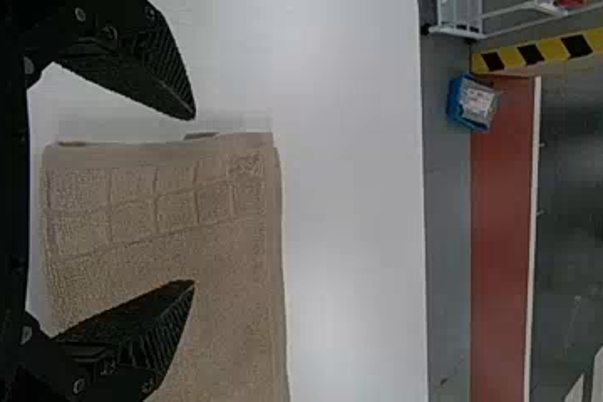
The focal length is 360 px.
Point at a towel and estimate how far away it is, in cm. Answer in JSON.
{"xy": [230, 252], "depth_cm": 30.6}
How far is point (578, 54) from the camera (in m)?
1.632
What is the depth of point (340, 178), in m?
0.377
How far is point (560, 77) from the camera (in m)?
2.818
